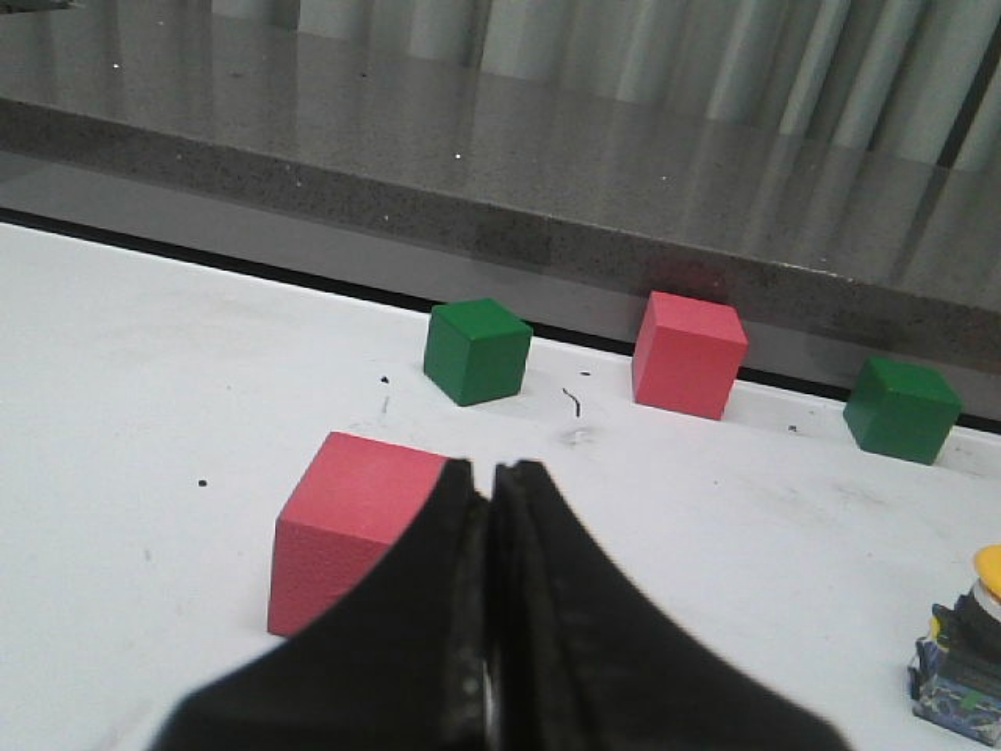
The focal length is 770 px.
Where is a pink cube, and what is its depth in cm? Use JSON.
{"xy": [693, 340], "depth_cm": 49.3}
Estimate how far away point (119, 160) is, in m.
0.57
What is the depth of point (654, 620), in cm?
7.7
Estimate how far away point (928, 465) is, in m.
0.52
